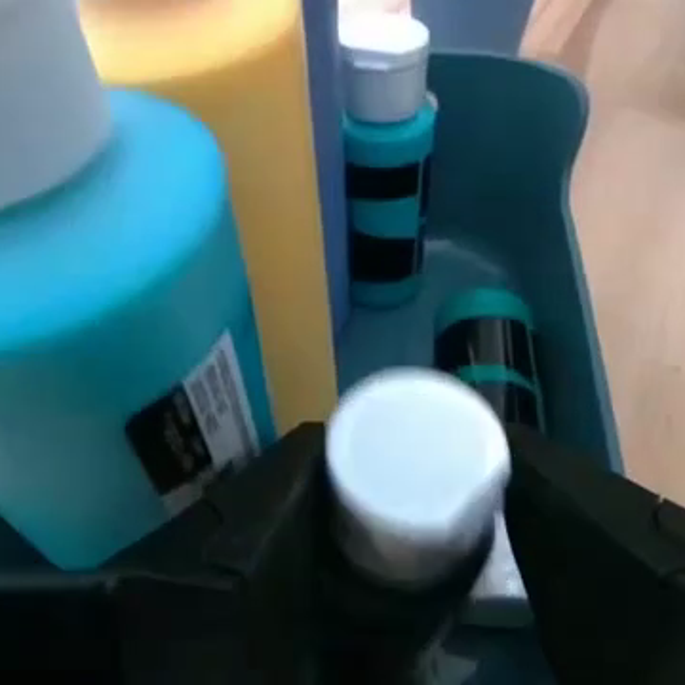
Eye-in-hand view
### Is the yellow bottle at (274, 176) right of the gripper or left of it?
The yellow bottle at (274, 176)? left.

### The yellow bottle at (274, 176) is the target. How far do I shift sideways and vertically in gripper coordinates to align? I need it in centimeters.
The gripper should go 2.6 cm left and 4.6 cm up.

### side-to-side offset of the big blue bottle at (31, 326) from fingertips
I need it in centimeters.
I'd say 4.1 cm left.

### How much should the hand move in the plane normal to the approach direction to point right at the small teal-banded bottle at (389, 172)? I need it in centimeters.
It's 0.1 cm left and 4.1 cm up.

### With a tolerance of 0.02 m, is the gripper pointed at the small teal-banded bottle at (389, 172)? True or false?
False

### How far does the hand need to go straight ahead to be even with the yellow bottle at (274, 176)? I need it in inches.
0.8 in from the fingertips.

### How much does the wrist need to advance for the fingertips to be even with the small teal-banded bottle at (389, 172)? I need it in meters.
0.106 m ahead.

